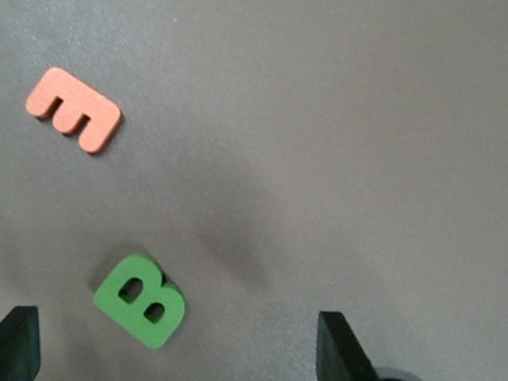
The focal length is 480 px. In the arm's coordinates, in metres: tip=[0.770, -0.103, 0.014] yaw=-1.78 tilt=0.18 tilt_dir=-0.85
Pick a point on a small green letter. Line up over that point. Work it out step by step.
Small green letter: pixel (149, 314)
Where the gripper would land: (178, 324)
Gap right in the picture ~ -0.010 m
Gap up in the picture ~ 0.003 m
Picture right, in the arm's axes = (cos(yaw), sin(yaw)) = (cos(-1.78), sin(-1.78)) = (-0.208, -0.978)
Picture up, in the arm's axes = (-sin(yaw), cos(yaw)) = (0.978, -0.208)
Move = gap right * picture right + gap up * picture up = -0.010 * (-0.208, -0.978) + 0.003 * (0.978, -0.208) = (0.005, 0.009) m
Goal = tip + move = (0.770, -0.103) + (0.005, 0.009) = (0.775, -0.094) m
Length of the move = sqrt(0.005**2 + 0.009**2) = 0.010 m
Lined up before the move (within 0.02 m)? 0.010 < 0.02, so yes
